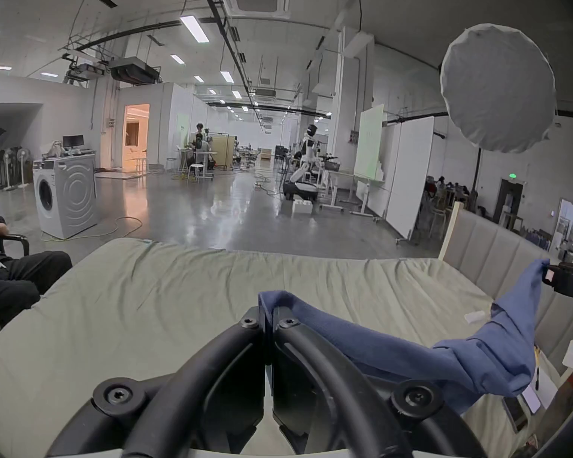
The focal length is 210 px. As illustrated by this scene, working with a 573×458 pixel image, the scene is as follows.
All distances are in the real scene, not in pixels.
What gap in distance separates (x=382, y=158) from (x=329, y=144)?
2.61m

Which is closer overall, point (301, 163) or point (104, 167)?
point (301, 163)

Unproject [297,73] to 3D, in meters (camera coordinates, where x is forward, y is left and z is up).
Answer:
(6.610, -0.523, 5.839)

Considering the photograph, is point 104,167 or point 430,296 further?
point 104,167

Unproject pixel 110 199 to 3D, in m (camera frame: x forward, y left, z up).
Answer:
(2.946, 3.161, 0.494)

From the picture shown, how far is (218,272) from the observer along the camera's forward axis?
807 millimetres

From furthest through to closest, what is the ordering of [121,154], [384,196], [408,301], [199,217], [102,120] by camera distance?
[121,154]
[102,120]
[384,196]
[199,217]
[408,301]

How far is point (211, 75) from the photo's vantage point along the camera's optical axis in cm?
604.4

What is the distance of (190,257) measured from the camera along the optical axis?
34.12 inches

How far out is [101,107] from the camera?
428.9 cm

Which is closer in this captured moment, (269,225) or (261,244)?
(261,244)

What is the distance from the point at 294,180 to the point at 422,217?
2572 millimetres

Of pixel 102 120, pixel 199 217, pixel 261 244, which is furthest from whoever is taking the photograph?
pixel 102 120

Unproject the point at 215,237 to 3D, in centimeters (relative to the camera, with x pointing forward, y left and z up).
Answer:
(230.5, 79.9, -9.7)

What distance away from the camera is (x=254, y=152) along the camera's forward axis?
22.679ft

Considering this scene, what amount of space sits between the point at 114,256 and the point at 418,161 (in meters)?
3.32

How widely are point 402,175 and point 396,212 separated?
0.59 metres

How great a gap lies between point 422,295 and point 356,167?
4.01 meters

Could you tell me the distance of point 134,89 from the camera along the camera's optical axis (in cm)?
481.2

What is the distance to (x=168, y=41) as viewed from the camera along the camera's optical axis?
4.20 metres

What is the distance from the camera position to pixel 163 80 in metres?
5.42

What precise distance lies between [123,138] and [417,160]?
804.1cm

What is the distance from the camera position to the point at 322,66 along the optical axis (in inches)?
220.73
